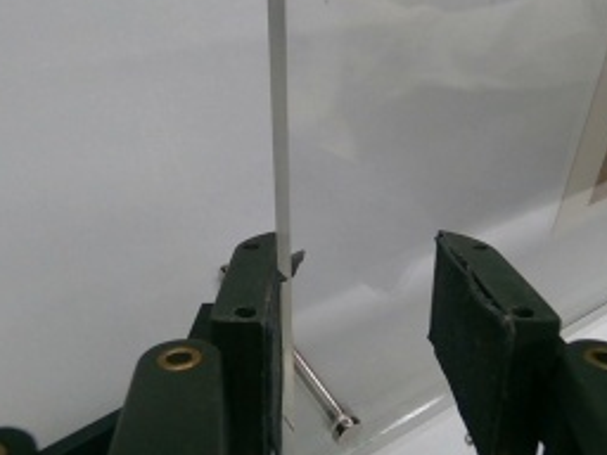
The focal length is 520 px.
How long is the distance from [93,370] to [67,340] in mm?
13

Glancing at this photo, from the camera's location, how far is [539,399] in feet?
0.248

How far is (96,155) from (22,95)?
44mm

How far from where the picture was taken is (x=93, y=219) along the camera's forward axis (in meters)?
0.175

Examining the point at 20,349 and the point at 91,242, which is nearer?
the point at 20,349

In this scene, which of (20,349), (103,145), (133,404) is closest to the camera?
(133,404)

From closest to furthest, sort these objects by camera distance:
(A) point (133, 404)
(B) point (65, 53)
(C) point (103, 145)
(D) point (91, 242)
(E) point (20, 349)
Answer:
(A) point (133, 404)
(E) point (20, 349)
(D) point (91, 242)
(C) point (103, 145)
(B) point (65, 53)

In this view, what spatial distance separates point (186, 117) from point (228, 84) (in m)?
0.030

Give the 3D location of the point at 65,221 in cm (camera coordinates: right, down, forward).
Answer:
(-8.0, -0.2, 17.3)

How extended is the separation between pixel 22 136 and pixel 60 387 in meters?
0.103

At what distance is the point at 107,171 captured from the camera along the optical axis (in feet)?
0.622

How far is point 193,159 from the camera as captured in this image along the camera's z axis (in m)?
0.201

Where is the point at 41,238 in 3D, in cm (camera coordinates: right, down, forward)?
(-8.5, 0.4, 16.7)

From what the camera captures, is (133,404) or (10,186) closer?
(133,404)

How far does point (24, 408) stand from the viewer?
0.436 ft

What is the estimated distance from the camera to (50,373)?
0.459ft

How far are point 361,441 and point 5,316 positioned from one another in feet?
0.354

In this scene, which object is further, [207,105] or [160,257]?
[207,105]

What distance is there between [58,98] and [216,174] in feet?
0.241

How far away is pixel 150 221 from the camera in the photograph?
0.179 m

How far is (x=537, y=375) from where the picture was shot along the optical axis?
75 millimetres

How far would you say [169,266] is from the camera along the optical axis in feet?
0.554

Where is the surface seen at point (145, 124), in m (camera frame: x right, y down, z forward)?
(-0.063, -0.041, 0.209)
